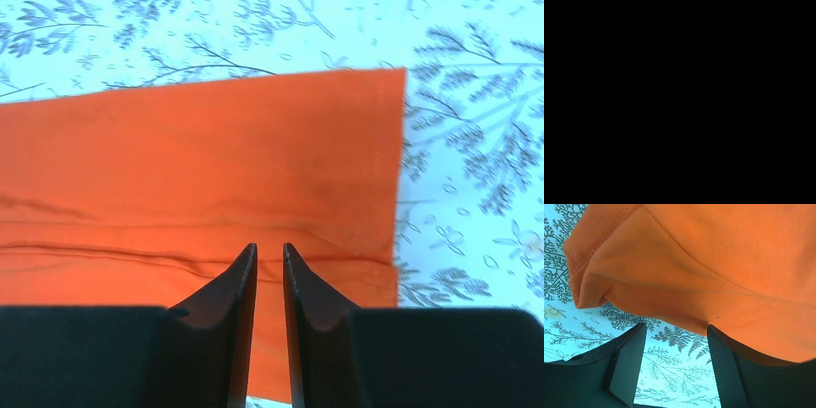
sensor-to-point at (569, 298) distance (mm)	134
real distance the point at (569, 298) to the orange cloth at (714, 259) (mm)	117
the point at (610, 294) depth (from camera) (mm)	119
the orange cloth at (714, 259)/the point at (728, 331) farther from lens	point at (728, 331)
